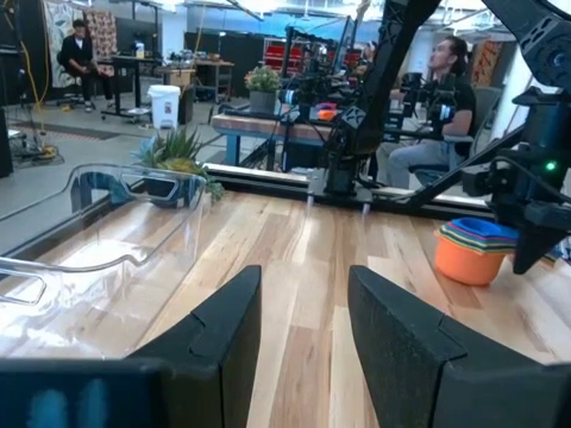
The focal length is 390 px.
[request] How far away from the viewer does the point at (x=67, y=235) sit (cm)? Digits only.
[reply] 51.6
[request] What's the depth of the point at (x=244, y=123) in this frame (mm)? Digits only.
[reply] 1458
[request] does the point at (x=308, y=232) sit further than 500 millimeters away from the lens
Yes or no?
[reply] yes
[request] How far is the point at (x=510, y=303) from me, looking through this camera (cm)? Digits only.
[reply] 47.8
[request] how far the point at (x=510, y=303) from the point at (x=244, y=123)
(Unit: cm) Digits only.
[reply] 116.4
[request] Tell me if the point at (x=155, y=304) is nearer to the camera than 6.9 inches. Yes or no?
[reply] no
